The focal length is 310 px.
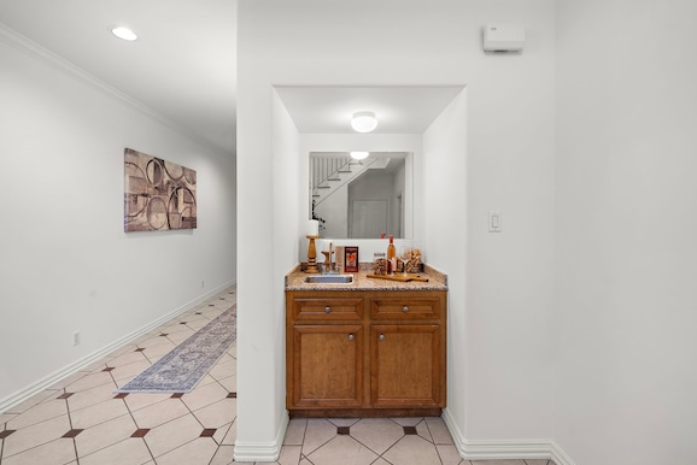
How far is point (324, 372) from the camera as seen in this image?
2038 mm

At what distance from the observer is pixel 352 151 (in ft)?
9.25

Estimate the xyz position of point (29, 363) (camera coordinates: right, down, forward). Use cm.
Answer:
(-245, 100, 243)

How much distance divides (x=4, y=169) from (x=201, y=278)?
316 centimetres

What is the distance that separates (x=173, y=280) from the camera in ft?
14.3

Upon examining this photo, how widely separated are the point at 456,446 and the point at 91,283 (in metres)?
3.41

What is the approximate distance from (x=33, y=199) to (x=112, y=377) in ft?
5.28

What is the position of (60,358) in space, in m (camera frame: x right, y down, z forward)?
(-2.45, 1.08, 2.70)

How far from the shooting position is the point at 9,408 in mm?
2256

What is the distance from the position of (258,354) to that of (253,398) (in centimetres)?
25

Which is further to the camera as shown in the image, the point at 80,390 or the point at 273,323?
the point at 80,390

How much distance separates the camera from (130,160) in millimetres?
3486

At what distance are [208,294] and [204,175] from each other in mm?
2042

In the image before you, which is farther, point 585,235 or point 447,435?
point 447,435

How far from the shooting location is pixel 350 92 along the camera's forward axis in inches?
73.9

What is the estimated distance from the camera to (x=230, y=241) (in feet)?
20.9

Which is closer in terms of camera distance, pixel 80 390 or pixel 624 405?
pixel 624 405

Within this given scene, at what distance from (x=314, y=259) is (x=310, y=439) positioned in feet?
4.21

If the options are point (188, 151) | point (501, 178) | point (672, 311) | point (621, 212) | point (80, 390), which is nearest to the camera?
point (672, 311)

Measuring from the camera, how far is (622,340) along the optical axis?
132 cm

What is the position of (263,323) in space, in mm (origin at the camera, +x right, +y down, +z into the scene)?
(-479, 513, 1765)

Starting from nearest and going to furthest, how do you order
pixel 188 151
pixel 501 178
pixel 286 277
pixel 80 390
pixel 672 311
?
pixel 672 311, pixel 501 178, pixel 286 277, pixel 80 390, pixel 188 151

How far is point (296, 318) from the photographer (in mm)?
2033
